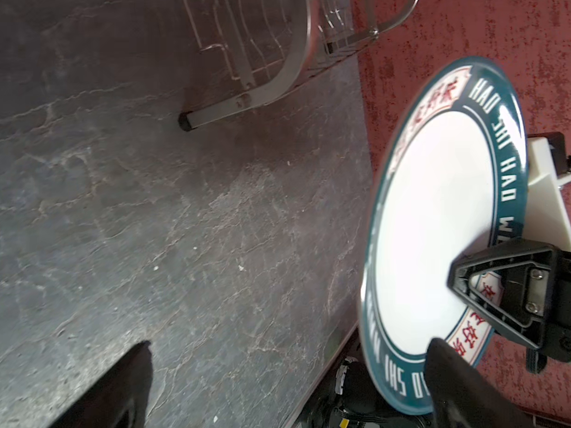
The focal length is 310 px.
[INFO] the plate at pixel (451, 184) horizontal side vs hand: Right.
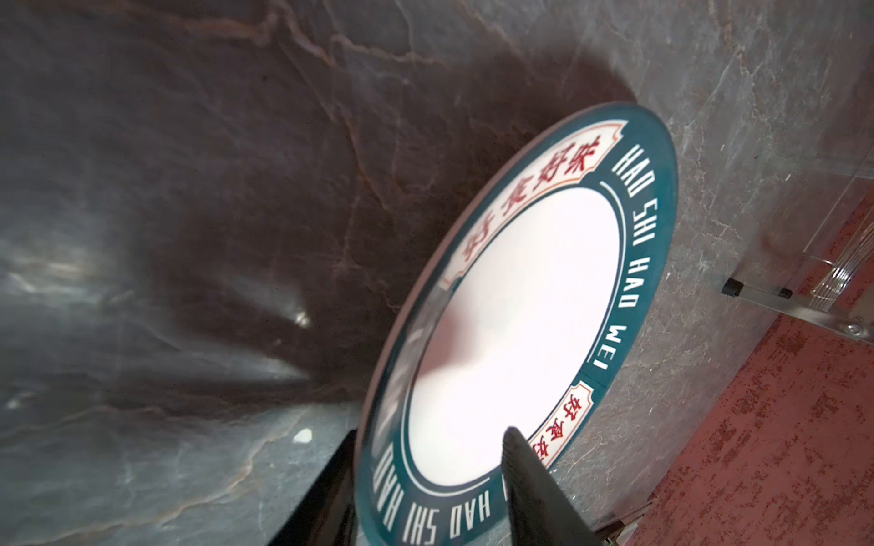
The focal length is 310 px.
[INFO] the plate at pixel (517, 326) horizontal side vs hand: Right.
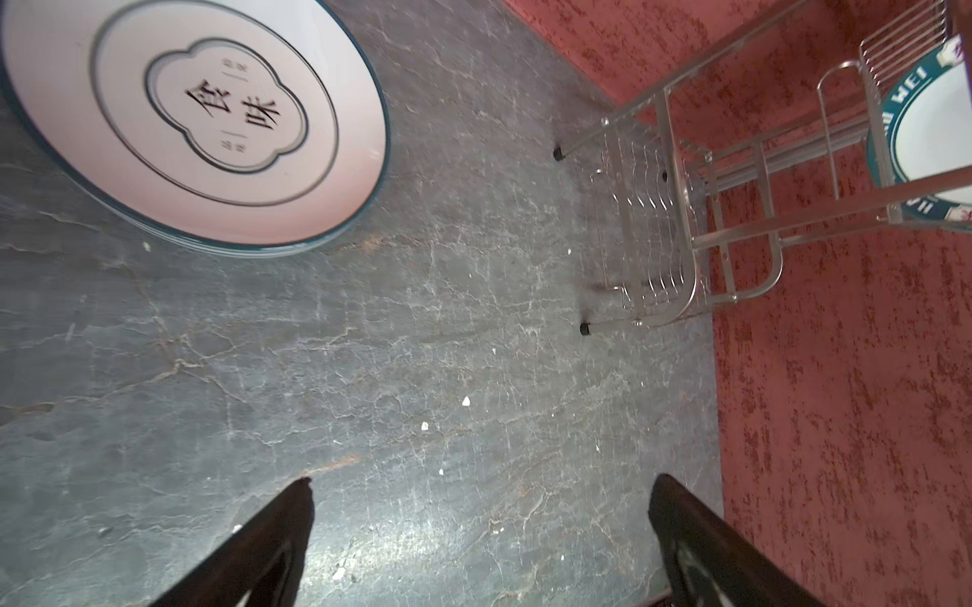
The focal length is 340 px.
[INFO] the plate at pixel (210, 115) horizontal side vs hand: Left.
